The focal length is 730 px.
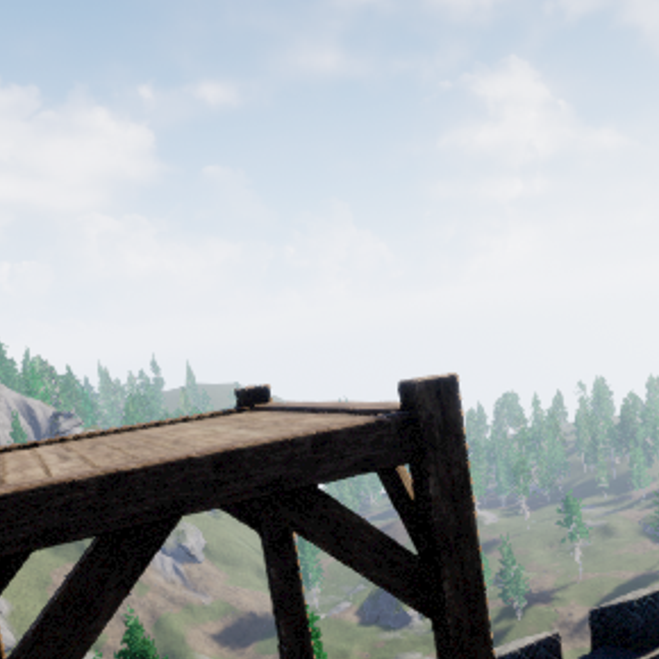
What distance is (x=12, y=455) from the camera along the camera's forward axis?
6673 millimetres

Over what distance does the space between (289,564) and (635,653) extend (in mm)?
7311

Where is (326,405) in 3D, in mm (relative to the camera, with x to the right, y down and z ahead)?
(2, 716, 6446)

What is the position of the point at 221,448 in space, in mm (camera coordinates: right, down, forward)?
(-575, 697, 4137)

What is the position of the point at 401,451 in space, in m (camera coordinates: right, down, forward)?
(0.47, 0.80, 4.55)

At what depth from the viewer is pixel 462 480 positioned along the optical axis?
15.2ft

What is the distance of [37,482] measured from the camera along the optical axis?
382 cm

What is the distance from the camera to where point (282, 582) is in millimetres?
8091

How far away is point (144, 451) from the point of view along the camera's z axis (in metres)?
5.25

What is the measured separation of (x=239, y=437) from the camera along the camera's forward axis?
520 centimetres

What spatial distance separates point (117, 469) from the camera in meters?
3.93

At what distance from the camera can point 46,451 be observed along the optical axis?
261 inches

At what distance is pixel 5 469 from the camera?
18.0 ft
